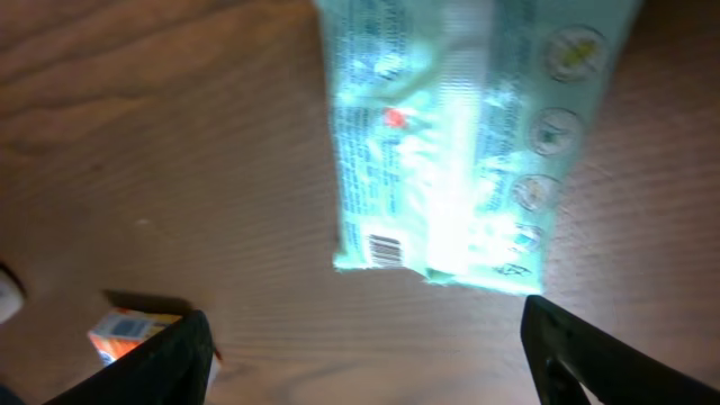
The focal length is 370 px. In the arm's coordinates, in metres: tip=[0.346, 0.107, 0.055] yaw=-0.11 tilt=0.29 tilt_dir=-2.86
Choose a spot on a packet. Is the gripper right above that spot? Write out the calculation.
Packet: at (468, 78)
Where the gripper would land: (400, 205)
Offset right in the picture ≈ 0.019 m
Offset up in the picture ≈ 0.054 m
Picture right, in the arm's axes = (cos(yaw), sin(yaw)) = (cos(-0.11), sin(-0.11)) = (0.994, -0.110)
Picture up, in the arm's axes = (-sin(yaw), cos(yaw)) = (0.110, 0.994)
Move = offset right × picture right + offset up × picture up = 0.019 × (0.994, -0.110) + 0.054 × (0.110, 0.994) = (0.025, 0.052) m
Goal = tip + move = (0.346, 0.107) + (0.025, 0.052) = (0.371, 0.159) m
Length of the move = √(0.025² + 0.052²) = 0.058 m
Lined up (within 0.02 m)? 0.058 ≥ 0.02, so no
